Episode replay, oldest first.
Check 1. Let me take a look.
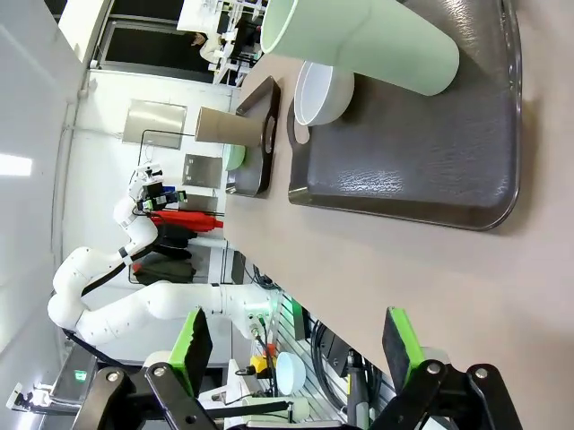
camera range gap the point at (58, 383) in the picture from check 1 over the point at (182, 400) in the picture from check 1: 2.7 metres
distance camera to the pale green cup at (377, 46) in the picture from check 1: 0.2 metres
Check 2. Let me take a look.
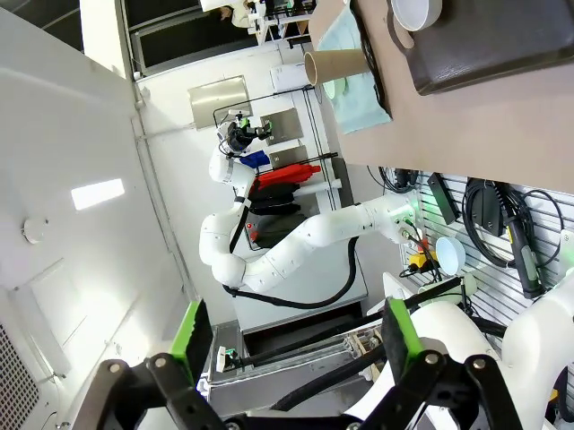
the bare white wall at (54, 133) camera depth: 2.0 metres
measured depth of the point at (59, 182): 2.0 metres
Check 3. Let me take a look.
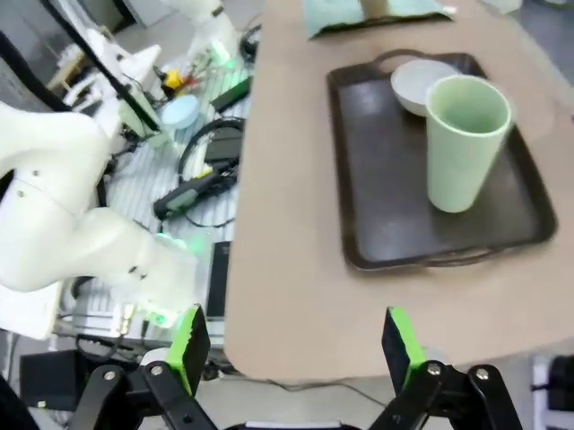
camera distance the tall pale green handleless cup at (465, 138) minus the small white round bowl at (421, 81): -0.2 metres
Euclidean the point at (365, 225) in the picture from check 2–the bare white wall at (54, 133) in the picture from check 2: 2.4 metres
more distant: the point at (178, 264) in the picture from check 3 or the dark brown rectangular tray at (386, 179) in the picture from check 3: The point at (178, 264) in the picture from check 3
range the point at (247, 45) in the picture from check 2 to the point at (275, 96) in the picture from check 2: 0.9 metres
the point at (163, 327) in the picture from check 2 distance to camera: 3.3 metres
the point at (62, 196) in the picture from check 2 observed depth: 2.0 metres
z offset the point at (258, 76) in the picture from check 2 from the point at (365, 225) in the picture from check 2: 3.1 metres
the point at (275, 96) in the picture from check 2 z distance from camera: 4.3 metres
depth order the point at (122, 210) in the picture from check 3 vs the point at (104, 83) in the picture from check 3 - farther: The point at (104, 83) in the picture from check 3
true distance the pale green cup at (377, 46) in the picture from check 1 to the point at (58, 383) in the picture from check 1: 4.3 metres
